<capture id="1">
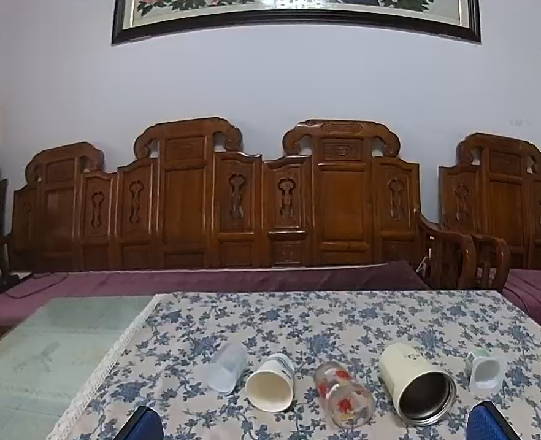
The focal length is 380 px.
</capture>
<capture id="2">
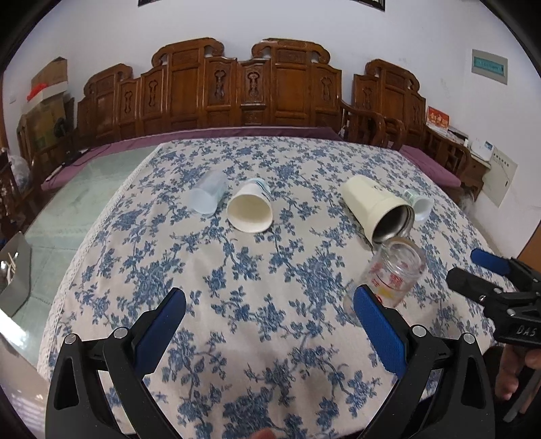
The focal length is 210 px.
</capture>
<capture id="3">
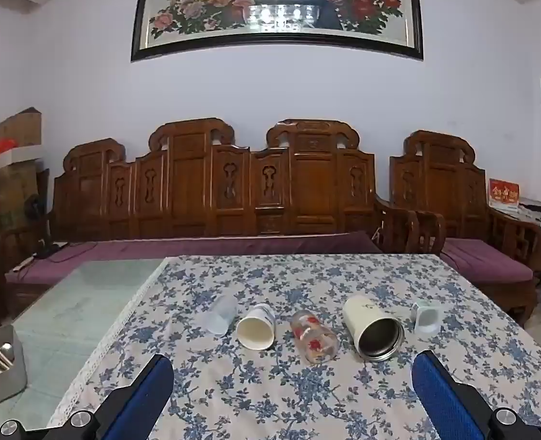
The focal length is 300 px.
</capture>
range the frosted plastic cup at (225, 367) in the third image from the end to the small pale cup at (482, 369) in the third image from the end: 42.6 cm
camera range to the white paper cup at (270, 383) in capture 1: 50.8 cm
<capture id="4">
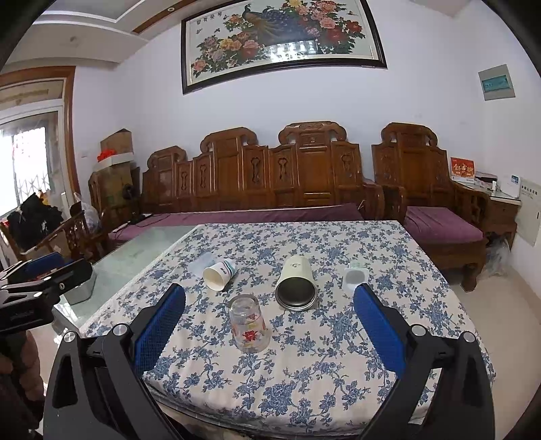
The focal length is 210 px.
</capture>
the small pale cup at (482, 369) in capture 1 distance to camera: 51.2 cm
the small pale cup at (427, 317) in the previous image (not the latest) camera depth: 53.2 cm
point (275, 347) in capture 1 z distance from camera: 69.9 cm
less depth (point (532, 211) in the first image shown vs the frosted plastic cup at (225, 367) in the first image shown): the frosted plastic cup at (225, 367) in the first image shown
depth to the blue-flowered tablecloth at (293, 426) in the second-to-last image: 33.8 cm
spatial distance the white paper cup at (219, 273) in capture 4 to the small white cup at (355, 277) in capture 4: 34.1 cm
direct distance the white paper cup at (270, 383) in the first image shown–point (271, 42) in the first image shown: 159.2 cm
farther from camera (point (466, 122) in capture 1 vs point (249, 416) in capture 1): point (466, 122) in capture 1
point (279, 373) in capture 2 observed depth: 17.8 cm
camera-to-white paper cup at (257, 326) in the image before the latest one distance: 51.3 cm
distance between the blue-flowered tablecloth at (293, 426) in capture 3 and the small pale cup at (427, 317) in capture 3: 36.7 cm
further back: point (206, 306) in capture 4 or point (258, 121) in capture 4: point (258, 121) in capture 4
